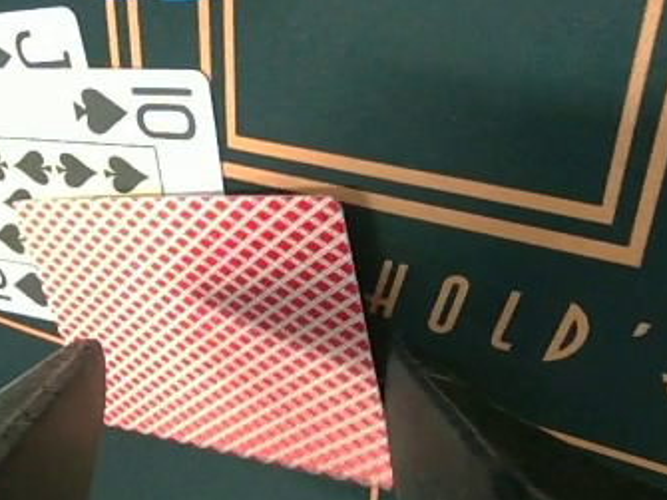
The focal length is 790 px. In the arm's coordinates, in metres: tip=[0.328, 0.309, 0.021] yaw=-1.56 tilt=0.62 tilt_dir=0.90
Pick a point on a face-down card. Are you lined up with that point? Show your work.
Face-down card: pixel (216, 315)
Going straight down, the gripper lands at: (274, 331)
Gap right in the picture ≈ -0.014 m
Gap up in the picture ≈ 0.000 m
Picture right, in the arm's axes = (cos(yaw), sin(yaw)) = (cos(-1.56), sin(-1.56)) = (0.011, -1.000)
Picture up, in the arm's axes = (-sin(yaw), cos(yaw)) = (1.000, 0.011)
Move = gap right × picture right + gap up × picture up = -0.014 × (0.011, -1.000) + 0.000 × (1.000, 0.011) = (0.000, 0.014) m
New position = tip + move = (0.328, 0.309) + (0.000, 0.014) = (0.328, 0.323) m
Length of the move = √(0.000² + 0.014²) = 0.014 m
Lined up (within 0.02 m)? 0.014 < 0.02, so yes
